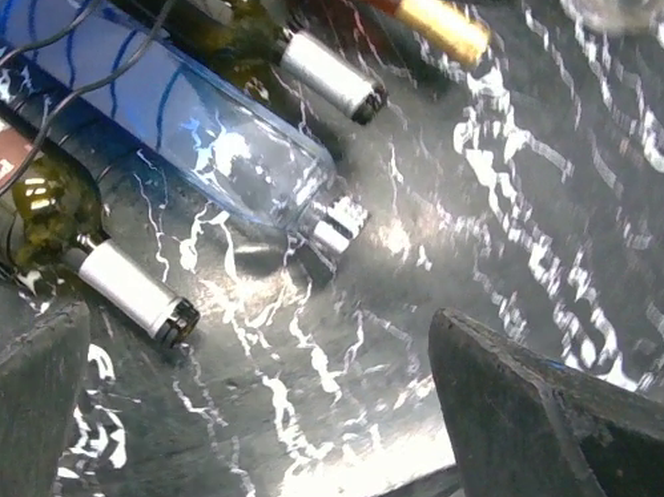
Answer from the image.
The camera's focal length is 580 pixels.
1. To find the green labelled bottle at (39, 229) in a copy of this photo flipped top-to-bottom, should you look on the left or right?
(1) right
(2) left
2
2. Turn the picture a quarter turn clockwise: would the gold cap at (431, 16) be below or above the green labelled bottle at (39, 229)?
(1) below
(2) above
1
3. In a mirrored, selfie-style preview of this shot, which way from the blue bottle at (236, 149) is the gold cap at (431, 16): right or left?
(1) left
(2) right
1
